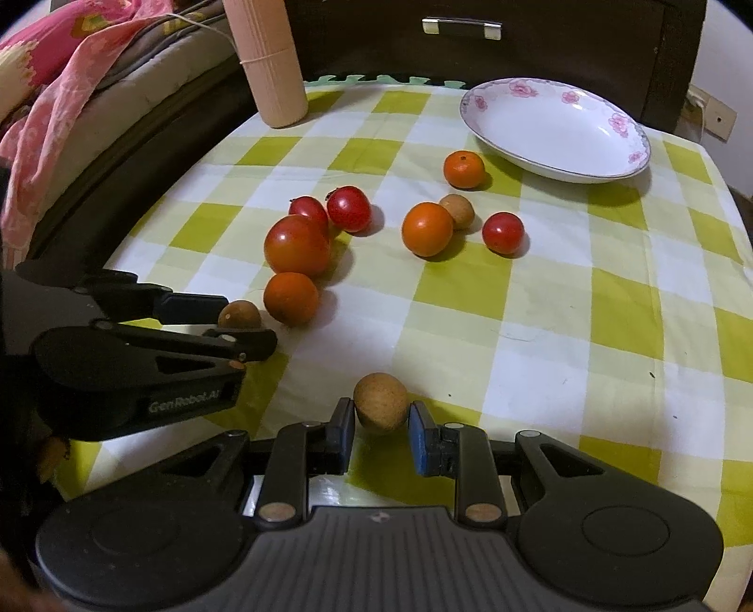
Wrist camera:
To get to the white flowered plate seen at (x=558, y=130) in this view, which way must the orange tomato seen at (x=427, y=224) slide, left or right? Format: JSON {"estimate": "right"}
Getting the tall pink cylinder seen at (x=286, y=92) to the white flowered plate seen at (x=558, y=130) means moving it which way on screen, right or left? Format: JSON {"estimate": "right"}
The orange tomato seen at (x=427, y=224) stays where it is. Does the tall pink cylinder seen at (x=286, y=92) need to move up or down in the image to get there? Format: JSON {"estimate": "down"}
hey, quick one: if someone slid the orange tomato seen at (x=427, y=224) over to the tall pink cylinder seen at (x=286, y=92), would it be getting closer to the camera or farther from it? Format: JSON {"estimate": "farther"}
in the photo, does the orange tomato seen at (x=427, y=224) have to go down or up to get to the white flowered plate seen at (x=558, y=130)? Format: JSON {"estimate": "up"}
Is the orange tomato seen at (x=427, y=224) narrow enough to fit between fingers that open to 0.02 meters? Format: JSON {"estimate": false}
